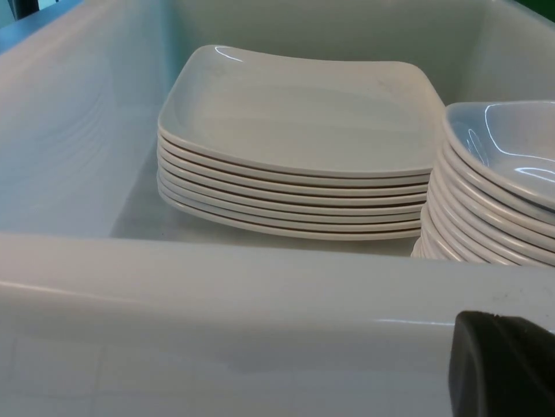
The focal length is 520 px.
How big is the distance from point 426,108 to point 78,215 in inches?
12.46

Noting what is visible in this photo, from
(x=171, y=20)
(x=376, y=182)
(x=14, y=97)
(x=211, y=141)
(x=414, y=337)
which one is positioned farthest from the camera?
(x=171, y=20)

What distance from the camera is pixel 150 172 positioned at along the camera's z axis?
462mm

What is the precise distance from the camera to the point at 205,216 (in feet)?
1.234

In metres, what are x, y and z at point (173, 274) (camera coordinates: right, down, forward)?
(-0.028, 0.018, 0.140)

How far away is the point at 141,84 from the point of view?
46.5 centimetres

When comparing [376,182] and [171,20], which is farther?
[171,20]

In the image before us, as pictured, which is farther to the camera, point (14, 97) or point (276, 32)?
point (276, 32)

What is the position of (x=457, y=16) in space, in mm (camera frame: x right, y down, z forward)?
(195, -208, 563)

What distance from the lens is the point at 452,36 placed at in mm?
571

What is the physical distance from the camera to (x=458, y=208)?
0.828 feet

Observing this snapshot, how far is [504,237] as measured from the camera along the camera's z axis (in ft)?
0.768

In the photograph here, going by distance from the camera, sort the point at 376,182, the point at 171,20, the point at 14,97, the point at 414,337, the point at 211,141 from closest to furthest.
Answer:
1. the point at 414,337
2. the point at 14,97
3. the point at 376,182
4. the point at 211,141
5. the point at 171,20

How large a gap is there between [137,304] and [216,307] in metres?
0.020

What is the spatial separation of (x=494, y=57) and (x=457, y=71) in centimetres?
5.9

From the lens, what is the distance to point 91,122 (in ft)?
1.157

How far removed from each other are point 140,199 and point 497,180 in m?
0.286

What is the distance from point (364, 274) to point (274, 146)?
293mm

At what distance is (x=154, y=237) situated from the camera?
1.280 ft

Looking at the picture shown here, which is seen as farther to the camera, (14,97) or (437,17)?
(437,17)

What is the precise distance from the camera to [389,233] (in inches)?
14.71

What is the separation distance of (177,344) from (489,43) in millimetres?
522

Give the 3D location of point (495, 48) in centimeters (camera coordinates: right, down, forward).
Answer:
(22.5, -16.5, 53.5)
